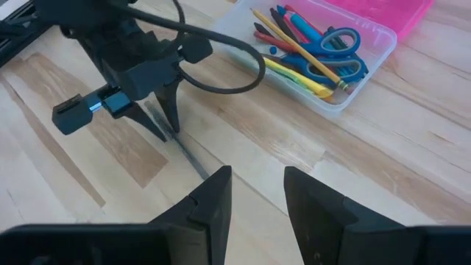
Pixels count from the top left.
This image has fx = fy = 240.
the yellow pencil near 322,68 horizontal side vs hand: right
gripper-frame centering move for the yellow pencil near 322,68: 0.094 metres to the right; 0.028 metres up
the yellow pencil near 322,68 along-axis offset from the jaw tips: 0.204 metres
